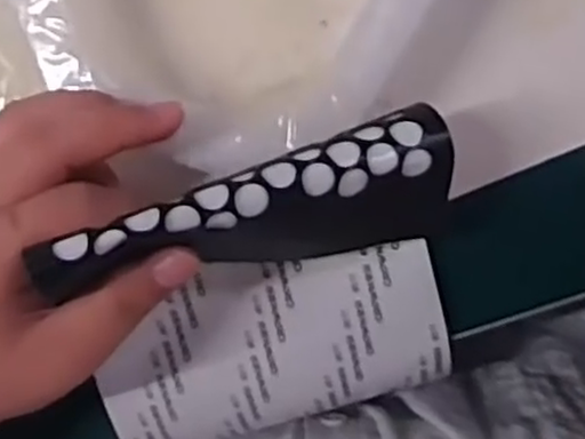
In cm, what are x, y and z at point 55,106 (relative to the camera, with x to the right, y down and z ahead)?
(-7.6, -3.6, 25.6)

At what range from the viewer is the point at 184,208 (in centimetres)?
23.9

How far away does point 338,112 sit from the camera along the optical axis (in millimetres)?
273

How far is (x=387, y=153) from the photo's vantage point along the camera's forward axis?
0.256 m

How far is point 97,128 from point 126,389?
11.2cm

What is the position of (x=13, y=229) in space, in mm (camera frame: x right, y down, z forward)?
(-83, 3, 239)

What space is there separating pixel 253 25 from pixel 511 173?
0.361 ft

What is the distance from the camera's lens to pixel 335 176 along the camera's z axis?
0.251m

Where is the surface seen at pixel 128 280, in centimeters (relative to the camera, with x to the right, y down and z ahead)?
(-5.2, 1.9, 25.4)

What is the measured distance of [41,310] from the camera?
0.824 ft

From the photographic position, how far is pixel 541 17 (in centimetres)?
29.8

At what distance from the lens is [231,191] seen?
243 millimetres

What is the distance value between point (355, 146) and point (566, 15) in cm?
10.2

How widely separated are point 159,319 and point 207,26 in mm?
112

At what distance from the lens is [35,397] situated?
0.867 feet

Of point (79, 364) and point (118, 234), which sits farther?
point (79, 364)

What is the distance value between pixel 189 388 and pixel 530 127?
16.1 cm

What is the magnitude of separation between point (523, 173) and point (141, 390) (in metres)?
0.166

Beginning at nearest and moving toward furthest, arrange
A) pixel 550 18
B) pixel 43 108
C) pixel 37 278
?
pixel 37 278, pixel 43 108, pixel 550 18

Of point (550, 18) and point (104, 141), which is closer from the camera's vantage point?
point (104, 141)

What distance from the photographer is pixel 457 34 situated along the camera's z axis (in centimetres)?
29.8

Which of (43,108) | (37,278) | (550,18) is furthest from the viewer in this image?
(550,18)

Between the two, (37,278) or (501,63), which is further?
(501,63)
